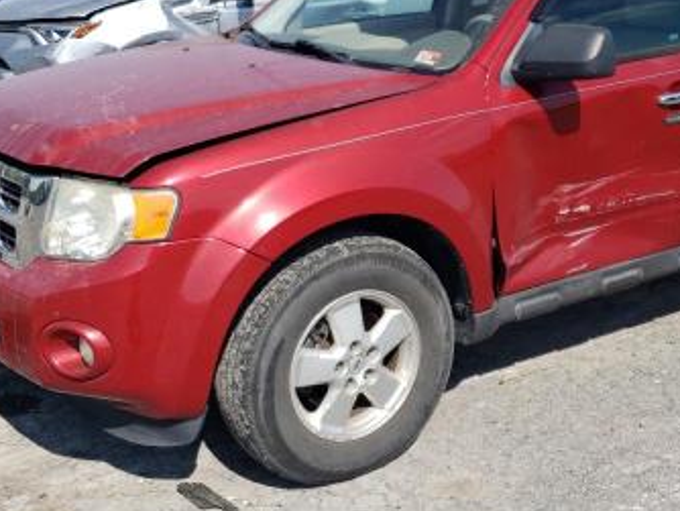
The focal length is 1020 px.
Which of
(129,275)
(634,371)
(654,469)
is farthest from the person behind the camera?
(634,371)

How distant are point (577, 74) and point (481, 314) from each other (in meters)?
0.88

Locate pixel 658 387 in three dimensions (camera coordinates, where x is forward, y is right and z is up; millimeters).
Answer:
(3996, 1261, -526)

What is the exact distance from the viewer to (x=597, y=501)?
3.24 m

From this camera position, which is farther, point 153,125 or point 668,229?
point 668,229

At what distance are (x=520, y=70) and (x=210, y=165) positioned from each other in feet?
3.73

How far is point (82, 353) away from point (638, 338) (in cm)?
251

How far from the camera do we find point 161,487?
339 cm

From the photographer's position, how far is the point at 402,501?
3.27m

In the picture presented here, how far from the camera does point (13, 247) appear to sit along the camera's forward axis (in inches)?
126

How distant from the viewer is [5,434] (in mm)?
3726

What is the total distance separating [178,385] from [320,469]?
22.3 inches

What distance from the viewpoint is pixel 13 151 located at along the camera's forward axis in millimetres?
3194

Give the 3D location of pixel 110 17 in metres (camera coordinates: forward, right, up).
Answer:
(8.33, -1.85, 1.93)

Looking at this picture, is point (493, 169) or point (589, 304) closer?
point (493, 169)

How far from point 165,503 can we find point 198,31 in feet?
17.0

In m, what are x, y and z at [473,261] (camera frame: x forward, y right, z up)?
(3.39, 0.45, -0.02)

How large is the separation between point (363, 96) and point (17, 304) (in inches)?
47.6

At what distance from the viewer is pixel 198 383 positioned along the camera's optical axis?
119 inches

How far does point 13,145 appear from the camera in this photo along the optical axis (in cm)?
322

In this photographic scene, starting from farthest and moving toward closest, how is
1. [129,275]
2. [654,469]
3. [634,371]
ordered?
[634,371] > [654,469] > [129,275]

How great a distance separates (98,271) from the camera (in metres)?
2.92

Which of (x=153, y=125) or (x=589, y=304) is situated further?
(x=589, y=304)
